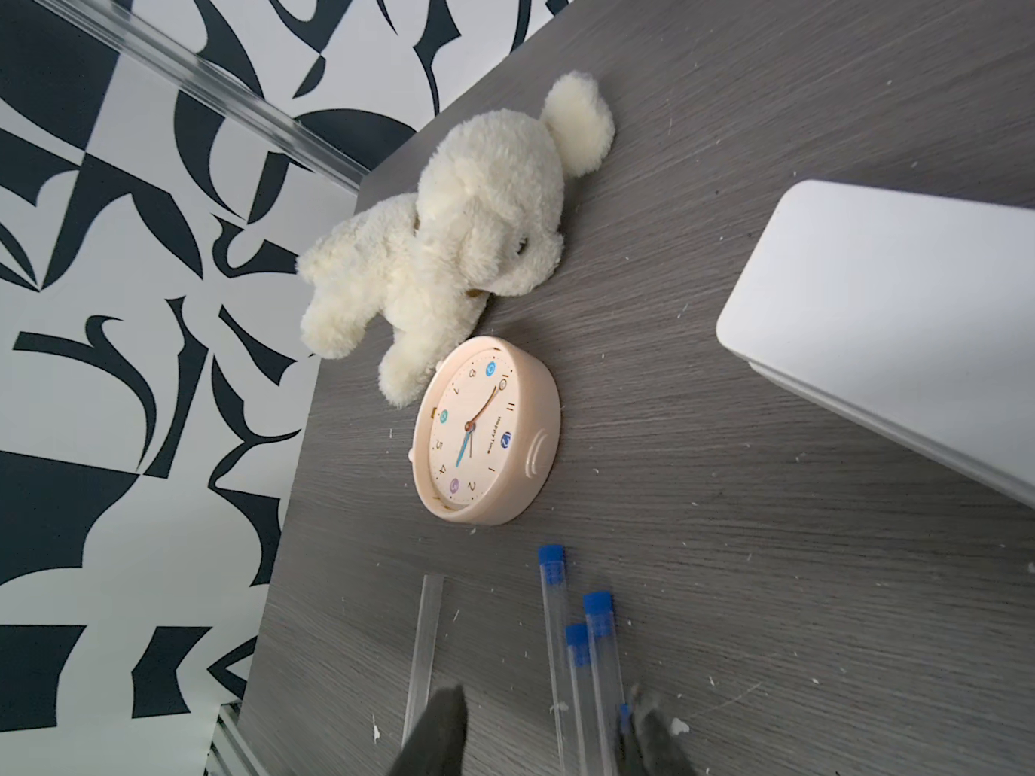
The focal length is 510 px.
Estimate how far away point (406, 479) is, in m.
0.457
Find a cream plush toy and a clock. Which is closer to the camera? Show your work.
Cream plush toy: pixel (459, 241), depth ≈ 30.7 cm
Clock: pixel (485, 435), depth ≈ 34.0 cm
Depths: 30.7 < 34.0
Closer to the camera: cream plush toy
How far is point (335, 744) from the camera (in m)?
0.439
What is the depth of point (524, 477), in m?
0.315
